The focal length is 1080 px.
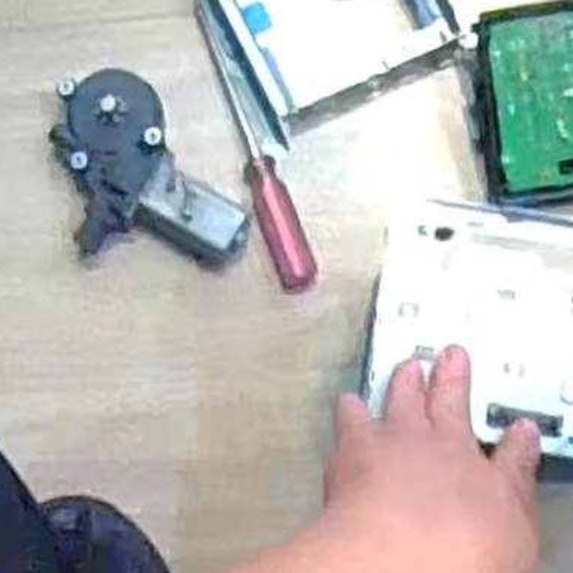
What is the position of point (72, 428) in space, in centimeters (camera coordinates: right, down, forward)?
(-13.3, 8.8, 66.8)

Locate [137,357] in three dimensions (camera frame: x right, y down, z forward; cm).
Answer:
(-9.6, 4.6, 69.0)

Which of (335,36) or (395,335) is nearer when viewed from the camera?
(395,335)

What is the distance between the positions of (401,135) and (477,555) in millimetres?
403

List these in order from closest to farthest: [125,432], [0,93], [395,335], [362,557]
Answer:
[362,557] → [395,335] → [125,432] → [0,93]

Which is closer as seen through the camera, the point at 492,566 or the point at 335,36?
the point at 492,566

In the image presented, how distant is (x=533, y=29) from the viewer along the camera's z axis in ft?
2.24

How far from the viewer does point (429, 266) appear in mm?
537

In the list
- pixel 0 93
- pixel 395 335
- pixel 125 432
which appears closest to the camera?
pixel 395 335

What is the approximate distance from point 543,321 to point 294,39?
281 mm

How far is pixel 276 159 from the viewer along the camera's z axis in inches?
27.80

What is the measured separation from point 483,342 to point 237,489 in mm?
226

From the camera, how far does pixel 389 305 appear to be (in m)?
0.53

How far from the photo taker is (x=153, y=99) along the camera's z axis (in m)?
0.72

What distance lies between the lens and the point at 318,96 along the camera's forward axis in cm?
70.5

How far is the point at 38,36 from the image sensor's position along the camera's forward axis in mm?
766

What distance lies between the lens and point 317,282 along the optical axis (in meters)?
0.71

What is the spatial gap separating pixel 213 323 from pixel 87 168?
12.8 cm

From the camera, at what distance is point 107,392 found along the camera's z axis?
680 mm

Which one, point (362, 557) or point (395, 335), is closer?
point (362, 557)

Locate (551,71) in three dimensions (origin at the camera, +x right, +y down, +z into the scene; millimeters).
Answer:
(163, -133, 681)

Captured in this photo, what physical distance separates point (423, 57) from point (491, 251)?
0.21 meters

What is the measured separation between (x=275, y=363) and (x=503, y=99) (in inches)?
8.64
